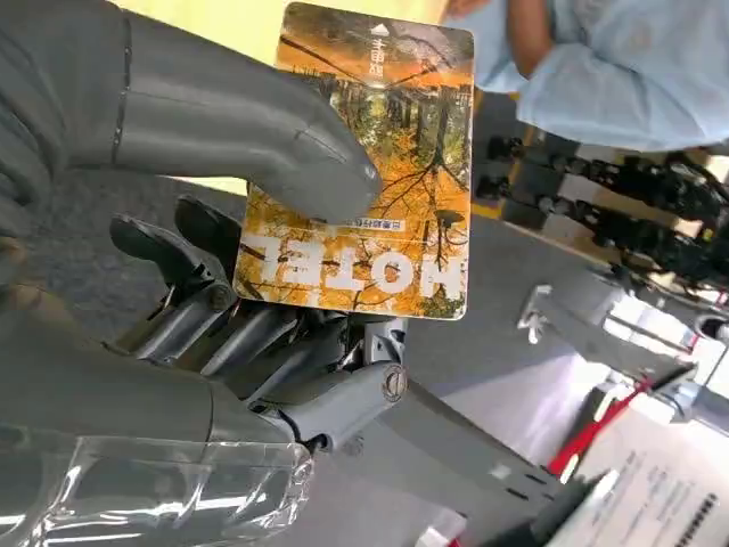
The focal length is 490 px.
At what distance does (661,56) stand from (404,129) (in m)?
0.750

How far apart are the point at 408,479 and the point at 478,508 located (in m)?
0.182

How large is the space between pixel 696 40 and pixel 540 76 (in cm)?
22.4

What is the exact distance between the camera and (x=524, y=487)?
1.036m

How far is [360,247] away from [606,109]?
78.0 cm

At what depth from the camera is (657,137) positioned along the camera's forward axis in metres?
0.731

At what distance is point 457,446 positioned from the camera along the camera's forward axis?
1.140 m

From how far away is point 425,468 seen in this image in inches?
43.52

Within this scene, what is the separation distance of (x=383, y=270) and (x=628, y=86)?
0.778 m

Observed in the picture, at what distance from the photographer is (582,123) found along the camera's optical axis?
0.792 metres

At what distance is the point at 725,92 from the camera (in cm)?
65.6

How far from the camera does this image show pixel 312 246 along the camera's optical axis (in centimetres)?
12.0

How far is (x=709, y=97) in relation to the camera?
0.670 metres

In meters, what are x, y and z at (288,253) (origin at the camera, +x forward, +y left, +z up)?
(0.120, 0.018, 0.005)

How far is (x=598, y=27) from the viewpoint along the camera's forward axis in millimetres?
738

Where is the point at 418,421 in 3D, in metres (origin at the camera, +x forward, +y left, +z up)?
(1.196, -0.132, -0.359)

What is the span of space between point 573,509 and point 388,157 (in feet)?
3.485

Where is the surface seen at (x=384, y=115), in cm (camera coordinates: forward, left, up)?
(12.7, -0.5, 4.1)
